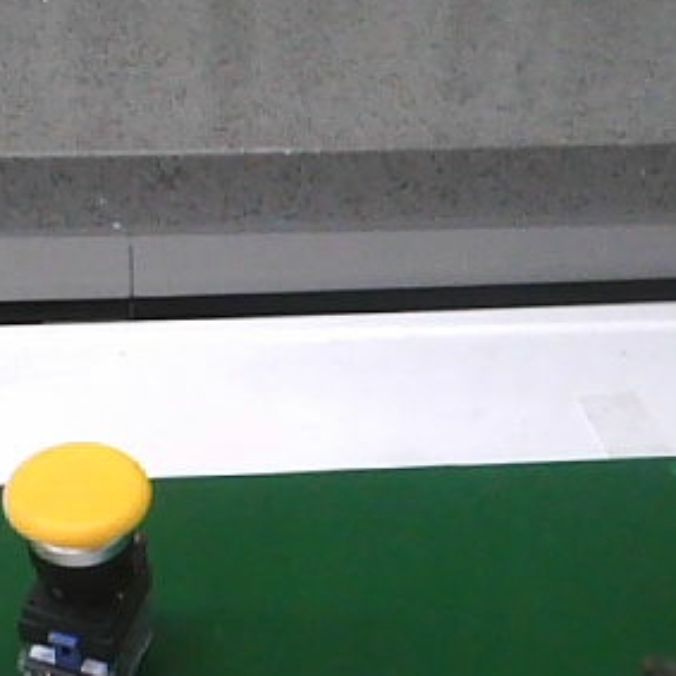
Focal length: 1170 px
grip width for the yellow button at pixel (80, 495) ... 3.8 centimeters
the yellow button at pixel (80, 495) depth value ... 30.2 centimeters
